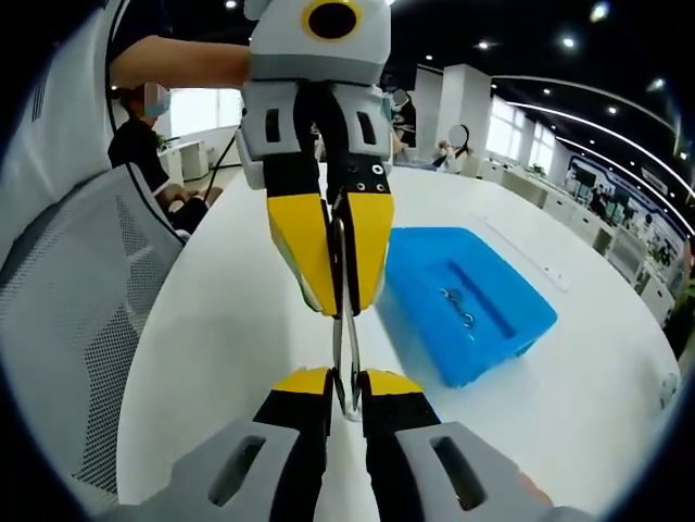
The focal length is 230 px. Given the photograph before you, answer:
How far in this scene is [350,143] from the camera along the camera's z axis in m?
0.097

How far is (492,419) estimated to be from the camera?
0.124 m

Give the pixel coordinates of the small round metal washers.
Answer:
(456, 302)

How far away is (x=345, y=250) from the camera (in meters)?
0.091

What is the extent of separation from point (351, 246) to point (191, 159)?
438.0cm

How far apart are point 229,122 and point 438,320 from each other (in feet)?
15.881

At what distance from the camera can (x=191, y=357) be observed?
149 mm

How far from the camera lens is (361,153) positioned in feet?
0.323

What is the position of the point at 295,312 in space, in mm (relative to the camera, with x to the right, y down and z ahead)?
(-49, 43, 206)

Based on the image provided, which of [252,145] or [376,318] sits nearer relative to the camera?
[252,145]

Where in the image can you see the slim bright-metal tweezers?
(338,340)

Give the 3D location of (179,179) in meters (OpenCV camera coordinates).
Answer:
(-2.577, -1.314, 2.621)

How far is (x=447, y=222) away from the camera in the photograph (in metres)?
0.416

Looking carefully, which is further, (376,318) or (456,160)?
(456,160)

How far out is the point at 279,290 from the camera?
0.749ft

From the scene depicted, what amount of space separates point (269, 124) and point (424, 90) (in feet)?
16.369

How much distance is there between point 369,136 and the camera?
10.2cm

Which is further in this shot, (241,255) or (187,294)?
(241,255)

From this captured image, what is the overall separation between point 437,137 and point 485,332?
4.674 meters
